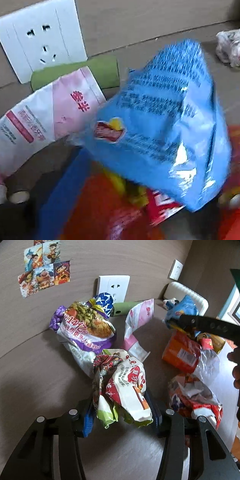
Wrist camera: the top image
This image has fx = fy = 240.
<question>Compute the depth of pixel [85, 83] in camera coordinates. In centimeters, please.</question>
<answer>18.0 cm.</answer>
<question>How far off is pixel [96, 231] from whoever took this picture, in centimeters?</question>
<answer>11.9 cm.</answer>
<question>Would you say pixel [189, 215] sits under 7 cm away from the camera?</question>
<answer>Nope.</answer>
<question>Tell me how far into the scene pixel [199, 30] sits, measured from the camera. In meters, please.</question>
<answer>0.279 m.</answer>
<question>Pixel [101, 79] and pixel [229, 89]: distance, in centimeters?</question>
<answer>12.9 cm.</answer>
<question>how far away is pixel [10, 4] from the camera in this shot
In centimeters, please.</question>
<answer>18.9 cm.</answer>
